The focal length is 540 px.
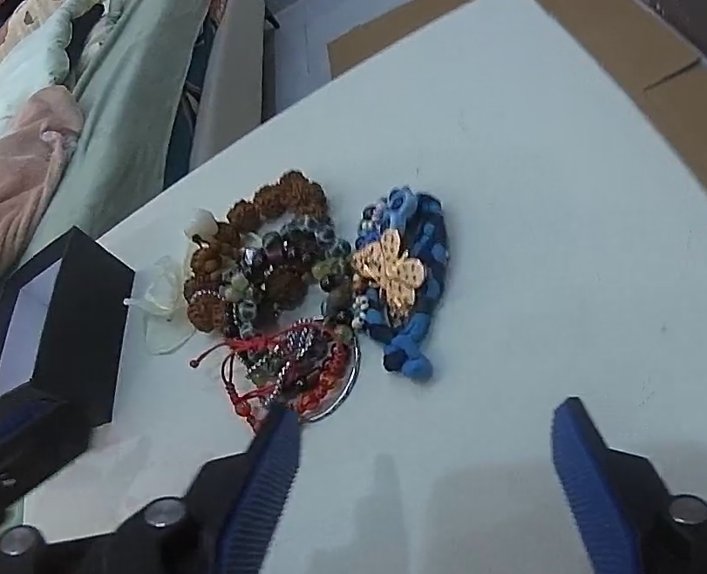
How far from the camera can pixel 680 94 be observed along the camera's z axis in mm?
695

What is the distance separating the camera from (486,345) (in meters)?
0.195

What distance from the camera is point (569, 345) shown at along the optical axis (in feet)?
0.576

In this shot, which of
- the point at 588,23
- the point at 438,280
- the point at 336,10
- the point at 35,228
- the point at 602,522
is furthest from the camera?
the point at 336,10

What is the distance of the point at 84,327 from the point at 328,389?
0.588 ft

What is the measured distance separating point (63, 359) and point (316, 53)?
128.4cm

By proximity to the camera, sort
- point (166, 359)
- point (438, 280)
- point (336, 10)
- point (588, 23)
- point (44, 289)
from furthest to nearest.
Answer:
point (336, 10) → point (588, 23) → point (44, 289) → point (166, 359) → point (438, 280)

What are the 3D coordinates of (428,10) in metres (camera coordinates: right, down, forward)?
(0.170, -0.683, 1.195)

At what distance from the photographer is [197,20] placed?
99.3 centimetres

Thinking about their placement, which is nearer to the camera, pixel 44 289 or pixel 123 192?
pixel 44 289

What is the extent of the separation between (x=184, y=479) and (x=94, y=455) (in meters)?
0.092

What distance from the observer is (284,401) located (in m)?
0.231

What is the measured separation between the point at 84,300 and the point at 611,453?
316 millimetres

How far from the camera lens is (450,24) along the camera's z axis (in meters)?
0.312

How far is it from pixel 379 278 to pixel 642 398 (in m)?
0.117

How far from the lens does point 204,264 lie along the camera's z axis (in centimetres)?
28.3

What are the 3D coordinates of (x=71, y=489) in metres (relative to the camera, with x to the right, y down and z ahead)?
(-0.183, 0.128, 0.291)

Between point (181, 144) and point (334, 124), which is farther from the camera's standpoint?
point (181, 144)

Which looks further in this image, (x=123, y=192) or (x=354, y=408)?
(x=123, y=192)

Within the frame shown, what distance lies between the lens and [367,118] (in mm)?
306

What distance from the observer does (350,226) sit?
267 mm

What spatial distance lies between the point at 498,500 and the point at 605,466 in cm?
8.9

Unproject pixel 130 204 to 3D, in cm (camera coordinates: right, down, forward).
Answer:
(-26.8, -9.5, 59.6)
